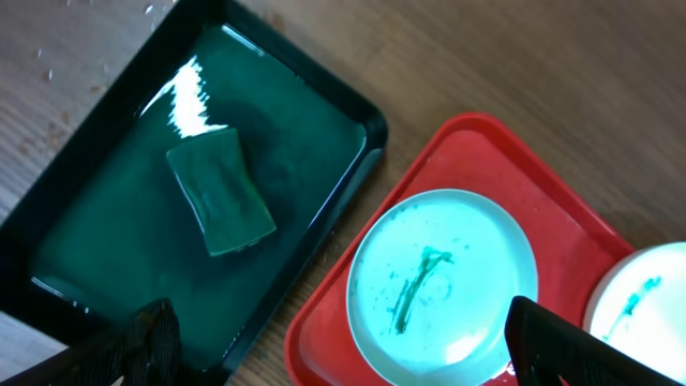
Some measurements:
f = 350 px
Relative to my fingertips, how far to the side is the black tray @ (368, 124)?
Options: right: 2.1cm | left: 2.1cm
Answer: right: 2.1cm
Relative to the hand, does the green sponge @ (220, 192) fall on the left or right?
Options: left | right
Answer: left
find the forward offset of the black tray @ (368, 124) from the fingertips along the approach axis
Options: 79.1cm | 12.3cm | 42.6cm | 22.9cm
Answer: 22.9cm
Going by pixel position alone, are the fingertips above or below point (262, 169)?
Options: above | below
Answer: below
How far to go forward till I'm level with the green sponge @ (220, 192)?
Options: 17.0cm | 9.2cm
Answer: 17.0cm
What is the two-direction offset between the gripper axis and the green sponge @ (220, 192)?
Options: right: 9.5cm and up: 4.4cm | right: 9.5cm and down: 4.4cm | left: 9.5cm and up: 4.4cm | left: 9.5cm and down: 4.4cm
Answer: left: 9.5cm and down: 4.4cm
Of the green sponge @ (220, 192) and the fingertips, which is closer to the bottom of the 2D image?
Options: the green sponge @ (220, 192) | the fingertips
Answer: the fingertips
